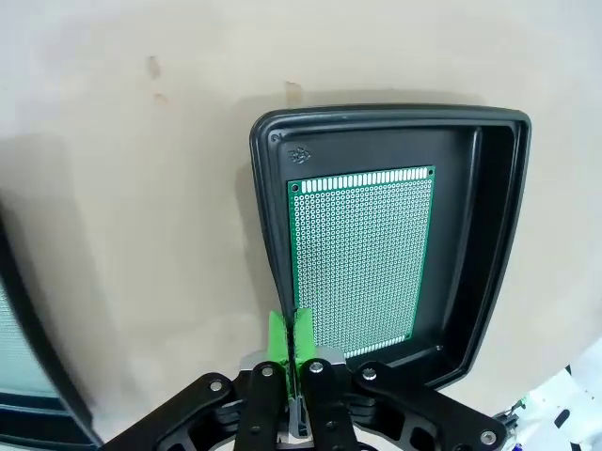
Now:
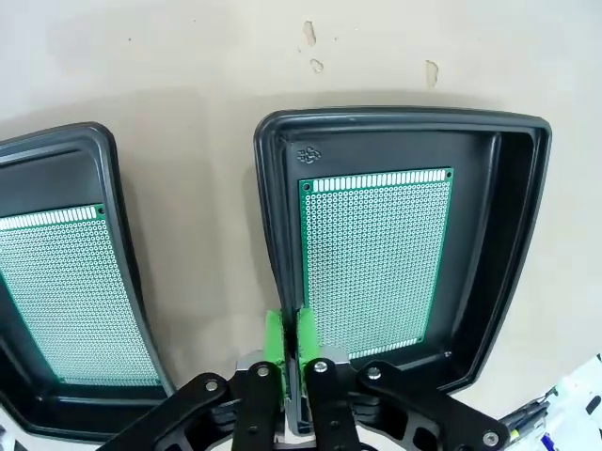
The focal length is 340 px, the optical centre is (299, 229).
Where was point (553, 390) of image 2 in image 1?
[520, 403]
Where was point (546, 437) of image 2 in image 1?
[517, 448]
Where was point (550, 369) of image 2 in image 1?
[500, 392]
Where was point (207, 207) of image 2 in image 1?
[78, 241]
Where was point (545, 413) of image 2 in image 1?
[514, 425]
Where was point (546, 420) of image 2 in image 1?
[517, 432]
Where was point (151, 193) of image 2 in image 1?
[33, 228]
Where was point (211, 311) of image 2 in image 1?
[98, 336]
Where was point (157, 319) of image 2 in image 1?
[56, 340]
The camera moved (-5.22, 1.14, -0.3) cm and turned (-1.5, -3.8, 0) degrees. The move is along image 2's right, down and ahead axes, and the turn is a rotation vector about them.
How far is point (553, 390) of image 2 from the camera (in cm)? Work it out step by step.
Match in image 1: (520, 403)
Lens distortion: too large to triangulate
Depth by eye ≈ 61.5 cm
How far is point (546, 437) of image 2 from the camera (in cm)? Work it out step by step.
Match in image 1: (517, 448)
Lens distortion: too large to triangulate
Depth by eye ≈ 75.0 cm
